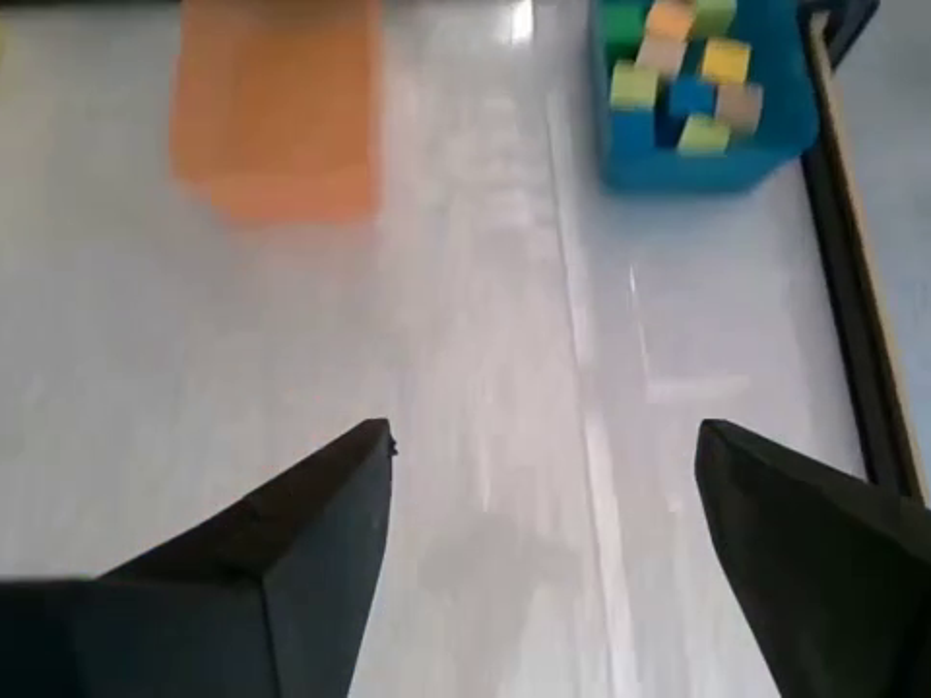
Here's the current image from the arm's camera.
Would moving the gripper left in the camera's view bring it closer to the yellow cube block located at (x=726, y=55)?
a. yes b. no
b. no
Reading the photo left to right like a line of English text, do you come to the yellow cube block located at (x=726, y=55) before or after the photo's centre?
a. after b. before
a. after
